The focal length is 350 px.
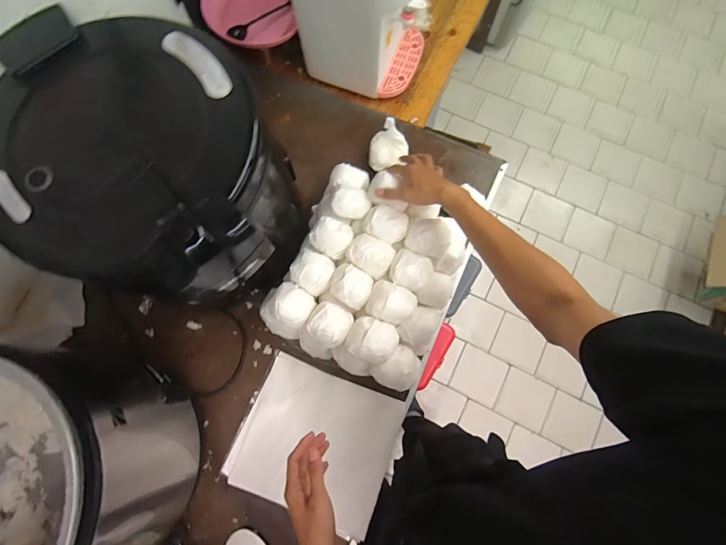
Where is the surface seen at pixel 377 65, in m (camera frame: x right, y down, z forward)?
(0.036, -0.493, 0.838)

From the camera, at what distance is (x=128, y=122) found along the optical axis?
0.716 meters

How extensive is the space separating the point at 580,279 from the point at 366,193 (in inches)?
56.59

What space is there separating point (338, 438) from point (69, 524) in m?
0.427

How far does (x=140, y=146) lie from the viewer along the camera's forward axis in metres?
0.727

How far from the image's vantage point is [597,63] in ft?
6.473

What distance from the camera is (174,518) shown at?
0.650 metres

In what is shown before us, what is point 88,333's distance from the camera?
2.573 ft

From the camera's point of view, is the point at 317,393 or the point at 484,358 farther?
the point at 484,358

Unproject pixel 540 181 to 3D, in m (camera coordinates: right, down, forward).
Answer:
(0.885, -0.455, 1.752)

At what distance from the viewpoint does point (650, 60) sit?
194.6 centimetres

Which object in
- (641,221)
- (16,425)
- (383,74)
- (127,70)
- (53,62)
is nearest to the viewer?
(53,62)

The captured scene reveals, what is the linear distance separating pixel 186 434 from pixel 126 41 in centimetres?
79.0

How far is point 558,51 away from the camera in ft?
6.505

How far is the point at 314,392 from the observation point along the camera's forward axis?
0.725 m

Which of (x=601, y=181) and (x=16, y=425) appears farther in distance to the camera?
(x=601, y=181)

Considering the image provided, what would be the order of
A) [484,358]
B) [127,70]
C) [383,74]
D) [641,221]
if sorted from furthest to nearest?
1. [641,221]
2. [484,358]
3. [383,74]
4. [127,70]

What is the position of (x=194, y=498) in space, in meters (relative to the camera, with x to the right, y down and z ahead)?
(-0.318, 0.427, 0.663)

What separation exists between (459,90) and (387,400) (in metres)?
1.778

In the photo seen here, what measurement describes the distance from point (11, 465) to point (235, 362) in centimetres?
38.5

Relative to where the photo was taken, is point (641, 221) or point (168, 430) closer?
point (168, 430)

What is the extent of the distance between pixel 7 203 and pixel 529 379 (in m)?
1.644

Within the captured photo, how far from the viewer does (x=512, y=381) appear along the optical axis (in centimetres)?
150.4
